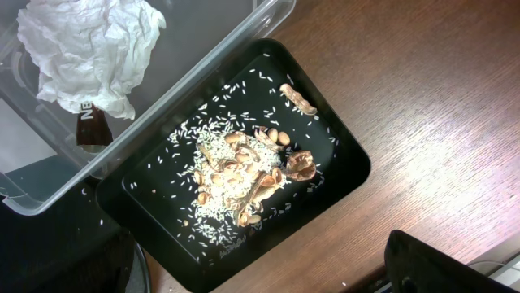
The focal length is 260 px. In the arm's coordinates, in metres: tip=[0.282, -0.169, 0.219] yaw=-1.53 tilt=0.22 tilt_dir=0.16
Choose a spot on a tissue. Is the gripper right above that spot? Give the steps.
Tissue: pixel (87, 37)
Where the gripper would land: (264, 135)
Gap right in the picture ≈ -0.162 m
Gap up in the picture ≈ 0.101 m
Picture right, in the arm's axes = (cos(yaw), sin(yaw)) = (cos(-1.53), sin(-1.53)) = (0.041, -0.999)
Picture up, in the arm's axes = (-sin(yaw), cos(yaw)) = (0.999, 0.041)
Move = gap right × picture right + gap up × picture up = -0.162 × (0.041, -0.999) + 0.101 × (0.999, 0.041) = (0.094, 0.166) m
Goal = tip + move = (0.282, -0.169) + (0.094, 0.166) = (0.376, -0.003) m
Length of the move = √(0.094² + 0.166²) = 0.191 m
Lined up (within 0.02 m)? 0.191 ≥ 0.02, so no
